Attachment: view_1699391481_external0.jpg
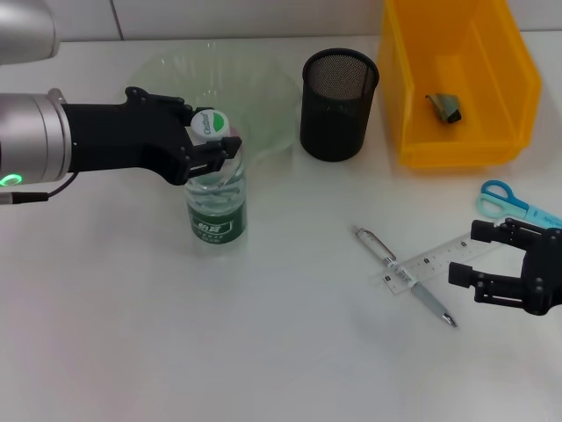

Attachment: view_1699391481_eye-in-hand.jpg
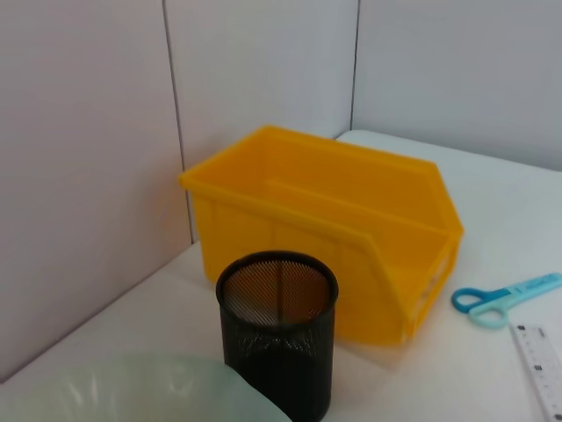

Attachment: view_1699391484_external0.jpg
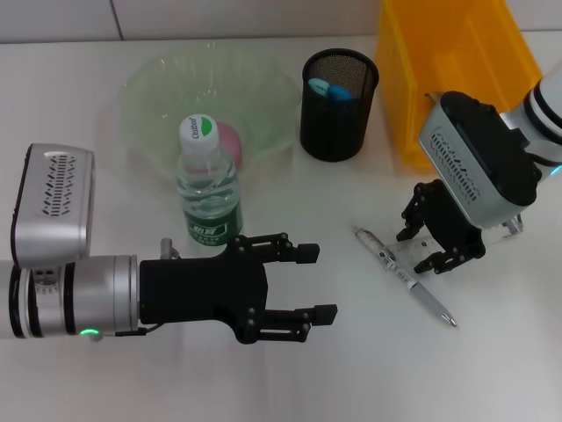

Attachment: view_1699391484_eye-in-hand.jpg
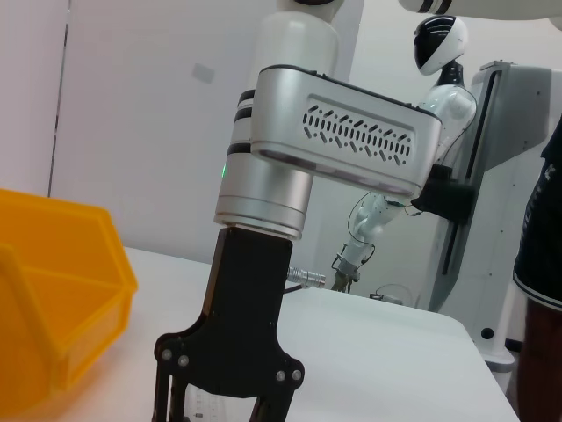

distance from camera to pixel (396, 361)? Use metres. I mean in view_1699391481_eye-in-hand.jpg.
0.434m
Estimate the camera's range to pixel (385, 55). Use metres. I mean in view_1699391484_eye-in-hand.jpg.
2.316m
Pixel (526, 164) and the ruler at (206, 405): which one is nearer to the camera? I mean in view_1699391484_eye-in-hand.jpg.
the ruler at (206, 405)
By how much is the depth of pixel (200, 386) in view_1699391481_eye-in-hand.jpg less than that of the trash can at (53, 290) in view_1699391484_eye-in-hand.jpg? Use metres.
0.075m
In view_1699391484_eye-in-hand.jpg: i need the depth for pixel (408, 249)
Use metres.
2.240m
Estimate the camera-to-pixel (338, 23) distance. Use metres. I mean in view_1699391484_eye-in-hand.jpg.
0.729m
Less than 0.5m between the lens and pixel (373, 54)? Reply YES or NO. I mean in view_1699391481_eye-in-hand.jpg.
NO
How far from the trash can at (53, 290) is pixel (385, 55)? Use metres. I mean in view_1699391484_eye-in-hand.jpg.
2.127m
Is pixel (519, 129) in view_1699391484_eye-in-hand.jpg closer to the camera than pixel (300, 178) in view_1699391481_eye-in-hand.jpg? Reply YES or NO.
NO
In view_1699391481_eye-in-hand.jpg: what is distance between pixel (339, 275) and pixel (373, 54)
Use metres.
0.490m
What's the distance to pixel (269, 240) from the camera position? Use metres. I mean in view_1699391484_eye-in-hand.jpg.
0.275m
